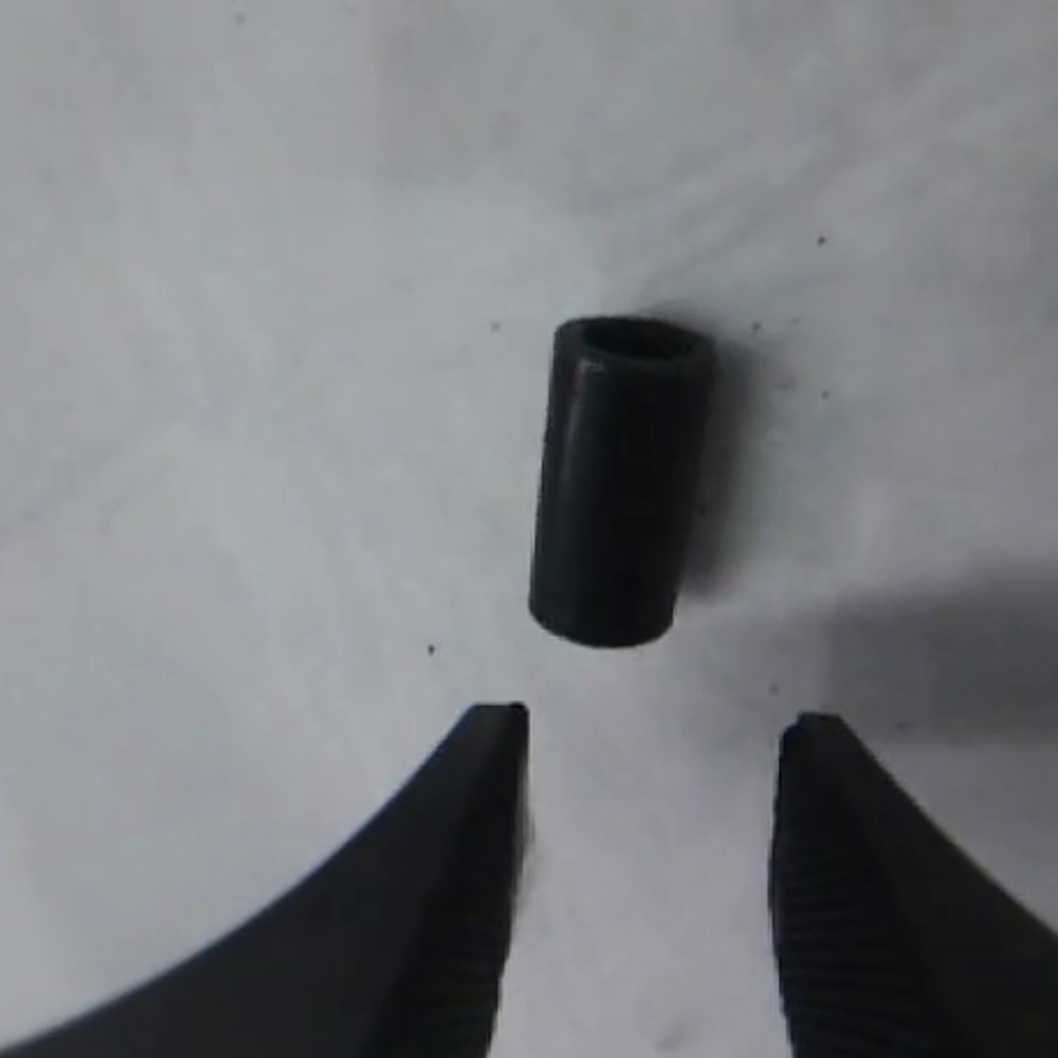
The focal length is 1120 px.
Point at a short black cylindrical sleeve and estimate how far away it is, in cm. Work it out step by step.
Pixel: (625, 485)
Edge pixels: (605, 646), (640, 318)
Size in the image = sqrt((640 - 605)**2 + (646 - 318)**2) = 330 px
Actual size ~ 3.8 cm
Distance from the camera = focal length * actual size / size in the image = 1120 * 3.8 / 330 = 12.9 cm
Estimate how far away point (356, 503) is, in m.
0.161
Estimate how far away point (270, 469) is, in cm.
16.7
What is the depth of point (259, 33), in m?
0.143
